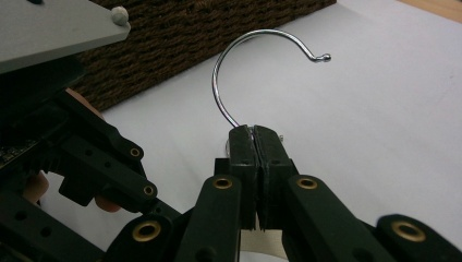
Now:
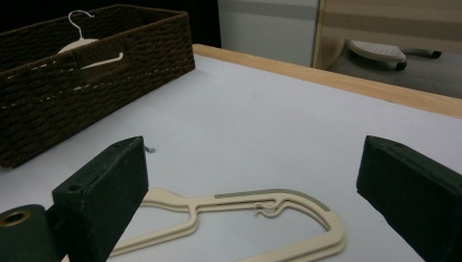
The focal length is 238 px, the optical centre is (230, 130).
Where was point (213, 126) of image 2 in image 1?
[378, 118]
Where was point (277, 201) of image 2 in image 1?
out of view
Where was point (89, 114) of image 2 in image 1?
[189, 54]
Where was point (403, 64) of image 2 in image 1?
out of view
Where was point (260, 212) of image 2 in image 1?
out of view
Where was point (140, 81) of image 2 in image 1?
[262, 13]
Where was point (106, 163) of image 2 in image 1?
on the gripper
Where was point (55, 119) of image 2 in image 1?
[146, 57]
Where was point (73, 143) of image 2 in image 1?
[165, 94]
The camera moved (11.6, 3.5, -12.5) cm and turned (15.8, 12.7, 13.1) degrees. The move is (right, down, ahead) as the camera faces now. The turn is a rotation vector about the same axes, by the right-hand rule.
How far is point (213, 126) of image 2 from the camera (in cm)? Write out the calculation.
Same point in image 1: (378, 118)
Lens distortion: small
Without the rotation = (378, 118) rotated by (-15.8, -12.7, -13.1) degrees = (315, 157)
Parallax in x = 315 - 213 = 102 px
Pixels from centre = 315 - 230 = 85 px
Depth = (focal length * move right - pixels from centre * move ahead) / parallax = (238 * 11.6 - 85 * (-12.5)) / 102 = (2760.8 - (-1062.5)) / 102 = 3823.3 / 102 = 37.5 cm
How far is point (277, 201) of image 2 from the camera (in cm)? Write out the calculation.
Same point in image 1: out of view, so can't triangulate
Depth by eye ~ 25.4 cm
